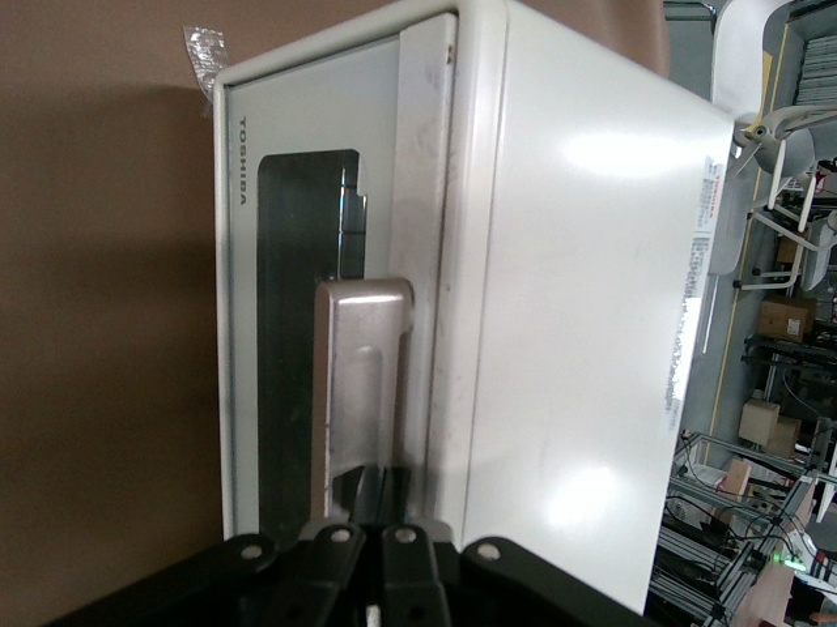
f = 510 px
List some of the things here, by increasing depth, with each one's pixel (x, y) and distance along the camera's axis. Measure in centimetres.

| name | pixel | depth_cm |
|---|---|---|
| white microwave oven | [463, 244] | 13.9 |
| clear plastic wrapper | [205, 47] | 27.4 |

